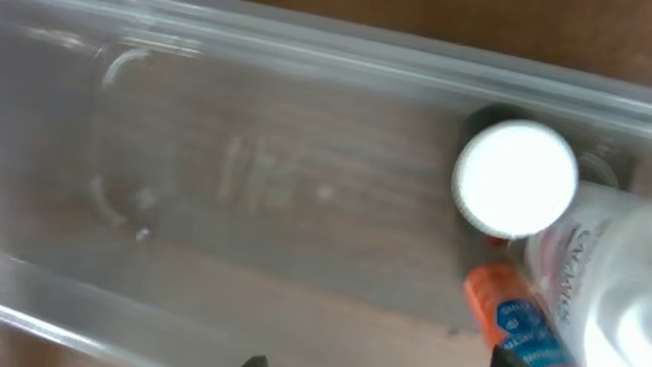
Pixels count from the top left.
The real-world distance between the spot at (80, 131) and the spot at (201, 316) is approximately 133 mm.
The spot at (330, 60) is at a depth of 247 mm.
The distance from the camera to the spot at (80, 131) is 292 mm.
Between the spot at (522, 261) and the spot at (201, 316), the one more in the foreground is the spot at (522, 261).
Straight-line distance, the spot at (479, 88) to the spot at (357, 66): 63 mm.
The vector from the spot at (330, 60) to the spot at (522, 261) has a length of 142 mm.
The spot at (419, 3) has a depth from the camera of 233 mm.
